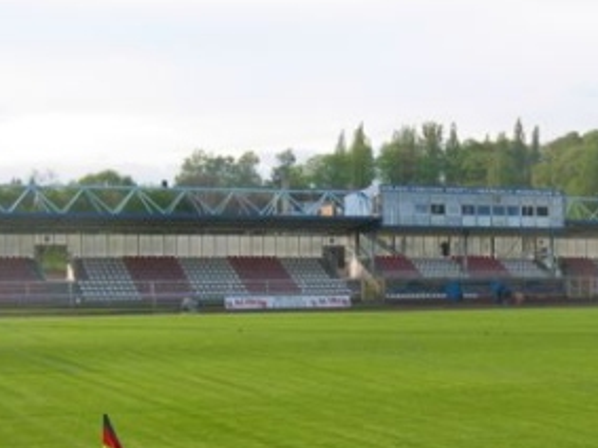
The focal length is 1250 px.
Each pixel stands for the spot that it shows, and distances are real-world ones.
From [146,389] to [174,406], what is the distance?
10.8 ft

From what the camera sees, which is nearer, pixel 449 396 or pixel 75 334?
pixel 449 396

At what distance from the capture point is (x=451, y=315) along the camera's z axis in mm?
63292

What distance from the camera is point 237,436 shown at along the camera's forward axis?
21974mm

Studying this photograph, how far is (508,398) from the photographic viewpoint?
2661 centimetres

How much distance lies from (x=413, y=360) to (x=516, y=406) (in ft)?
36.3

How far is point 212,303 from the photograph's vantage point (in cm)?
7674

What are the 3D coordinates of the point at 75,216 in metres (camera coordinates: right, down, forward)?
(-14.19, -0.40, 80.91)

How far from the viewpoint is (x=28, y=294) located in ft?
250

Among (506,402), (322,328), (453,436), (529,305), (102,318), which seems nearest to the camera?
(453,436)

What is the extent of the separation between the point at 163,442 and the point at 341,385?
8.64m

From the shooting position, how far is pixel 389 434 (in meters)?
21.8

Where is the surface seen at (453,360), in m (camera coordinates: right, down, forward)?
(4.49, 3.97, 35.97)

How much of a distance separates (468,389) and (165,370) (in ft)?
30.6

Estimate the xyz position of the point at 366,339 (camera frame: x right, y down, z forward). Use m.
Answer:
(2.48, 4.24, 45.66)

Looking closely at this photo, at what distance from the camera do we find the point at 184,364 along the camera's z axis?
35.8m

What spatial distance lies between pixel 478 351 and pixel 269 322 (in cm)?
2127

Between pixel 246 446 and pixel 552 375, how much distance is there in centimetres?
1277

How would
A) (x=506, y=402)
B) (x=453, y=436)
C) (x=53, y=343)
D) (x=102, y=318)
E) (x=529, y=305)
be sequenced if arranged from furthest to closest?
1. (x=529, y=305)
2. (x=102, y=318)
3. (x=53, y=343)
4. (x=506, y=402)
5. (x=453, y=436)

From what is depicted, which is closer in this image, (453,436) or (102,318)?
(453,436)

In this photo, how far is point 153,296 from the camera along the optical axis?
76.3 m

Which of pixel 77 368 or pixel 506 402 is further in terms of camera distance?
pixel 77 368

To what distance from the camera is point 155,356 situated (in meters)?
38.6
